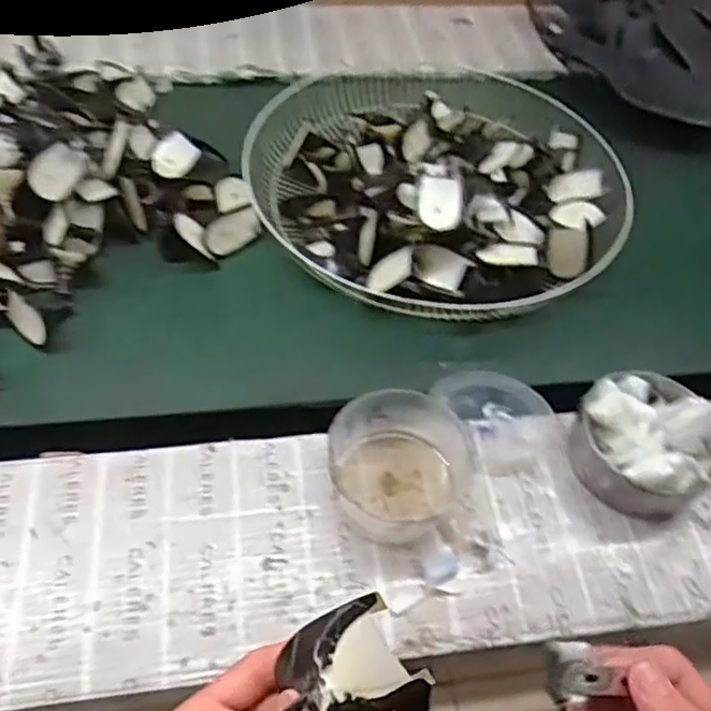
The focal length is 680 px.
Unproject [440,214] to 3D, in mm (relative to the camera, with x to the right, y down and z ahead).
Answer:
(88, -146, 700)

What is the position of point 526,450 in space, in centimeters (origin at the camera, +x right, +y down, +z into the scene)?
(15.5, 8.6, 61.4)

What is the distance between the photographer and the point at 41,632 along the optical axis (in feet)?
1.652

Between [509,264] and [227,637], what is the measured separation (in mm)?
444

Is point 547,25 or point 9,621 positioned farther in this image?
point 547,25

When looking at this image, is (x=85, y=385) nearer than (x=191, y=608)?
No

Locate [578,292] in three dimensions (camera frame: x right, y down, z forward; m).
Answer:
(0.301, -0.085, 0.917)

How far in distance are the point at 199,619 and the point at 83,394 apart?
0.276 meters

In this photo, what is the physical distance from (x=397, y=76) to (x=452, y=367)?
49.7cm

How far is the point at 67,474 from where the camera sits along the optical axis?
0.579 meters

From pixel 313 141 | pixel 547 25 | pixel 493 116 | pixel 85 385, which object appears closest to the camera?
pixel 85 385

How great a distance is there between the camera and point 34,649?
49.6 centimetres

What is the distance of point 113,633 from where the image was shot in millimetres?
506

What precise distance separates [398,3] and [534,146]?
0.499m

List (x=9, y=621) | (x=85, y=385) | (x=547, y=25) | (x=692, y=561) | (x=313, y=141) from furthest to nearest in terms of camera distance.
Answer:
(x=547, y=25)
(x=313, y=141)
(x=85, y=385)
(x=692, y=561)
(x=9, y=621)

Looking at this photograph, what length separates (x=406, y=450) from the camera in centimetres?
60.7

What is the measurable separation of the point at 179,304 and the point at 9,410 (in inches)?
7.96

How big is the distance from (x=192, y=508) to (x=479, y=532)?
24.1cm

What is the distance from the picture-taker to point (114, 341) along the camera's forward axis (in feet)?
2.329

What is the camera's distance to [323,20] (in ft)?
3.611

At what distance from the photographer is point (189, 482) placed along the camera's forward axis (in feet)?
1.906

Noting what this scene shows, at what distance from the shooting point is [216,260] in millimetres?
769

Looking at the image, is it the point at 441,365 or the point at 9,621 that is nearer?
the point at 9,621
